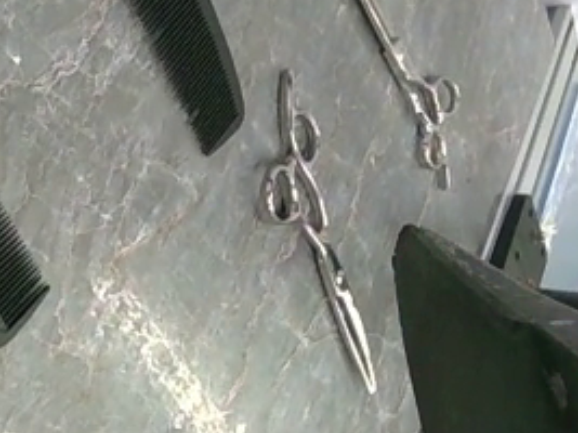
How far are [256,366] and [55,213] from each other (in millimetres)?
131

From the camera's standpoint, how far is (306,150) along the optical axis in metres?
0.38

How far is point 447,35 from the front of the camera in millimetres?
517

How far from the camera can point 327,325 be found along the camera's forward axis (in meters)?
0.41

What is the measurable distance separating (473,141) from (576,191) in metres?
0.24

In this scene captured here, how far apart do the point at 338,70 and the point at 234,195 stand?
102 mm

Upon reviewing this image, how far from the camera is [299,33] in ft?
1.23

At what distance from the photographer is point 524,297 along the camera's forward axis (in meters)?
0.11

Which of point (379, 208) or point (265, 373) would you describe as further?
point (379, 208)

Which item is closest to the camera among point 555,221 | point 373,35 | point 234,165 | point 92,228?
point 92,228

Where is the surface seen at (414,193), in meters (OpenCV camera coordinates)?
(0.068, -0.014, 0.483)

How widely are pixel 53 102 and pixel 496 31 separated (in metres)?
0.41

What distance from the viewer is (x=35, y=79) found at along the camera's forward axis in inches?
9.64

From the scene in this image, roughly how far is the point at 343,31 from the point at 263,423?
18.3cm

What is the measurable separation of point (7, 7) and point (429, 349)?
0.536 feet

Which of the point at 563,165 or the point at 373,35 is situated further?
the point at 563,165

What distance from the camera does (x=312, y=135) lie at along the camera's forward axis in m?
0.39

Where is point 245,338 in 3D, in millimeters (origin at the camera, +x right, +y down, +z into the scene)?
(-18, 49, 348)

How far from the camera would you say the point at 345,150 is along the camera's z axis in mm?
414

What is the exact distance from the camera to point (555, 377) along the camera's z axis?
0.09 meters

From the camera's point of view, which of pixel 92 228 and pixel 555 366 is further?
pixel 92 228

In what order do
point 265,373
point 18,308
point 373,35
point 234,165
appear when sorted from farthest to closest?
point 373,35, point 265,373, point 234,165, point 18,308

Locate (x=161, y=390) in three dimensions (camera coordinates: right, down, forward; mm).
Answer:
(-45, 61, 302)
